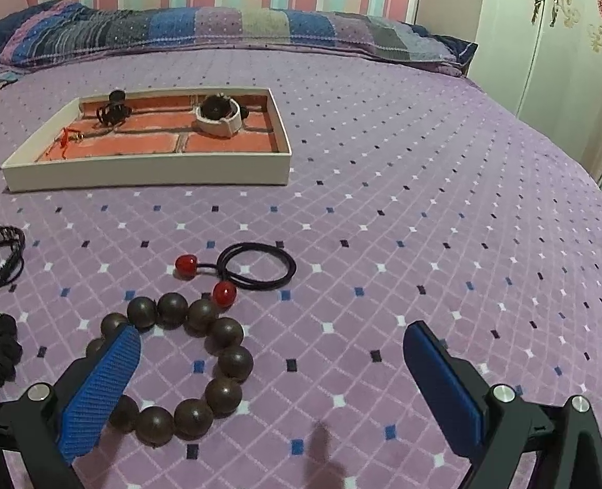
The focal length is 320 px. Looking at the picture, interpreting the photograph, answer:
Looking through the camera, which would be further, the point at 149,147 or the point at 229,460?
the point at 149,147

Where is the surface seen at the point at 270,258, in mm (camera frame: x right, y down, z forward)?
(-22, 11, 240)

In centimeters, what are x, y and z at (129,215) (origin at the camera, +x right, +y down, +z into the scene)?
(-15.1, -2.6, 25.6)

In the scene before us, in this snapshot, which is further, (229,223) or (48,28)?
(48,28)

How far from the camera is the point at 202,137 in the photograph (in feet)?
1.258

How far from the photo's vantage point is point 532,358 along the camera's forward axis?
0.193 metres

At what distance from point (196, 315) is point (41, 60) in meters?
1.264

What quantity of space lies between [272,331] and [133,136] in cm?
33.3

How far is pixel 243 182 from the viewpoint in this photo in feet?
1.026

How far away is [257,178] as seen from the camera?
31.2 cm

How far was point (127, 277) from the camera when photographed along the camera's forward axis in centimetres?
20.5

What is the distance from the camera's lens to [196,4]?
1.259 m

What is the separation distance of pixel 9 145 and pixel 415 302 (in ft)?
1.933

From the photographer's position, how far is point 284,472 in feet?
0.432

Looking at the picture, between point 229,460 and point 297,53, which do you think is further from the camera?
point 297,53

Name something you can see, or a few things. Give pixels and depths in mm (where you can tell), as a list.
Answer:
- white wardrobe (545, 34)
- brown wooden bead bracelet (191, 363)
- patchwork pillow (191, 29): 863 mm
- purple checked bedspread (426, 217): 318 mm
- white jewelry tray (144, 172): 283 mm

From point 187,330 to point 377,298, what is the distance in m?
0.131

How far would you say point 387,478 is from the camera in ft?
0.435
